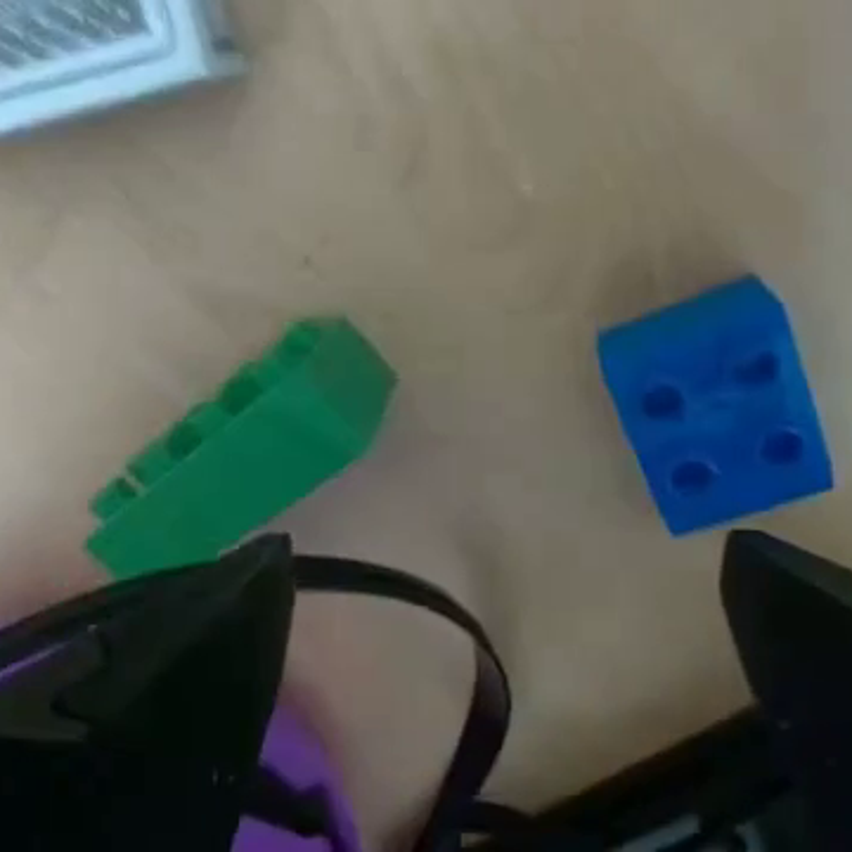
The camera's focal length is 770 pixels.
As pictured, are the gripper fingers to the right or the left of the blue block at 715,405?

Left

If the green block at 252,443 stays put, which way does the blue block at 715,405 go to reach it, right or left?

Left

